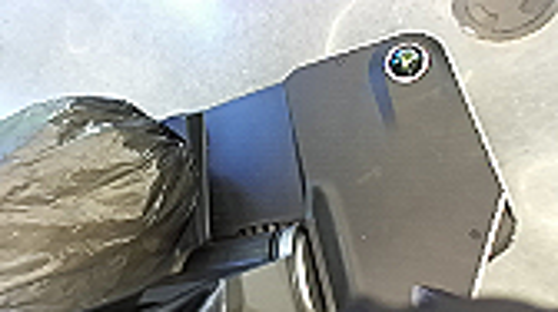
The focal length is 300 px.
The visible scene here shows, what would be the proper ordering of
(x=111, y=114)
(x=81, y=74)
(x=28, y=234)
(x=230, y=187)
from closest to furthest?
1. (x=28, y=234)
2. (x=111, y=114)
3. (x=230, y=187)
4. (x=81, y=74)

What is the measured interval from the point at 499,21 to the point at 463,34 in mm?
64

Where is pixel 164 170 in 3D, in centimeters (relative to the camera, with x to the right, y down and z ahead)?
(-13.5, 1.8, 35.8)

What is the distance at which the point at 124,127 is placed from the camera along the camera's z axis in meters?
0.348

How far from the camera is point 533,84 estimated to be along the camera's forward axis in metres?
0.571

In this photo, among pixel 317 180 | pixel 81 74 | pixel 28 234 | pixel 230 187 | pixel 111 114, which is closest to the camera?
pixel 28 234

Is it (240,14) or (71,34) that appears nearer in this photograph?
(240,14)

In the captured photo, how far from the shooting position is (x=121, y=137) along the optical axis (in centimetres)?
33.7

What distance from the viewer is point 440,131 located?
0.390 m

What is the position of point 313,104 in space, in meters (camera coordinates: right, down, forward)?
(0.054, -0.078, 0.452)

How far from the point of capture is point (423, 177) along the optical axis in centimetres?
38.9

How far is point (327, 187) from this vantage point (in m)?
0.421

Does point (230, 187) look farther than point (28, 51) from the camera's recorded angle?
No

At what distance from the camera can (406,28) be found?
0.696 m

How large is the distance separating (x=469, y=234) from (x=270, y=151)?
11.32 inches

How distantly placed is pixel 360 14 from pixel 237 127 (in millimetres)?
454

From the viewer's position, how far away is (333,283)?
0.384m

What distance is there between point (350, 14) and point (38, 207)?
723 millimetres

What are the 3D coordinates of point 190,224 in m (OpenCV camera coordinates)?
(-0.117, 0.092, 0.405)

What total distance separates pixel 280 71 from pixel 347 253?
54.3 cm

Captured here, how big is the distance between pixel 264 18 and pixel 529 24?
58.8 centimetres

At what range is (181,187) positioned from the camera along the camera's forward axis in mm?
363

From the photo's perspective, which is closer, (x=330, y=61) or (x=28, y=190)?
(x=28, y=190)
